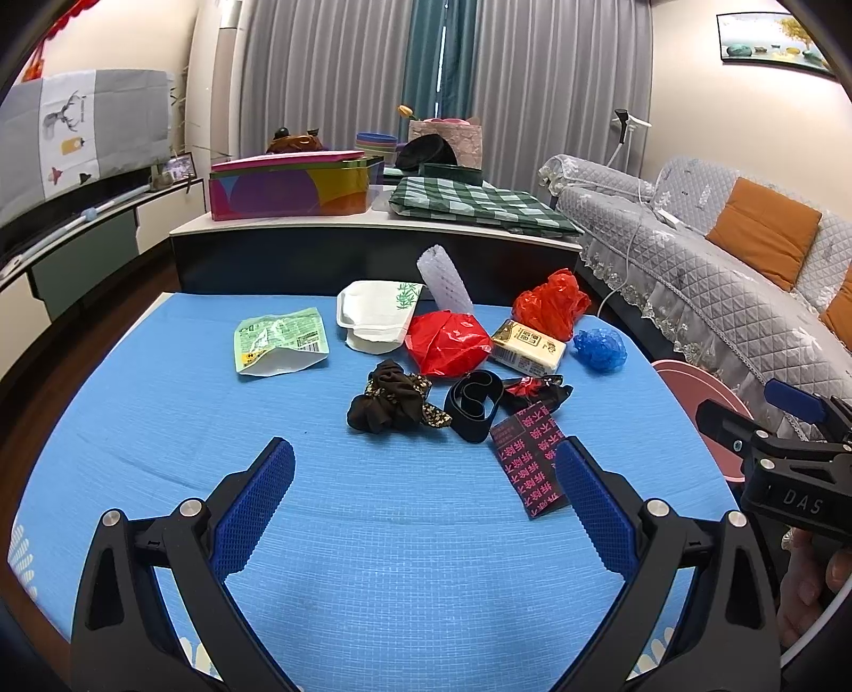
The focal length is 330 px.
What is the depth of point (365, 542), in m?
0.173
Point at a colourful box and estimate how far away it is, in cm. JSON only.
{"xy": [329, 188], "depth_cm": 37.4}
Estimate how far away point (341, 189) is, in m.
0.377
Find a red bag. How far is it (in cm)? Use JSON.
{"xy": [448, 344], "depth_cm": 30.0}
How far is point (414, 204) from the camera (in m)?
0.381
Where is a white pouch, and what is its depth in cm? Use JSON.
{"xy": [374, 311], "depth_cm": 33.1}
